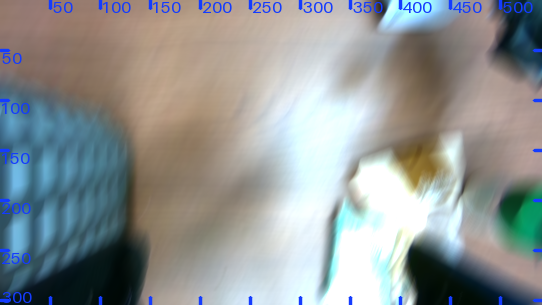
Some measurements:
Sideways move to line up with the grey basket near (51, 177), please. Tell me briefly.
14.8 cm left or so.
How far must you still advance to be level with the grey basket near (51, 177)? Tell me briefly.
8.6 cm from the fingertips.
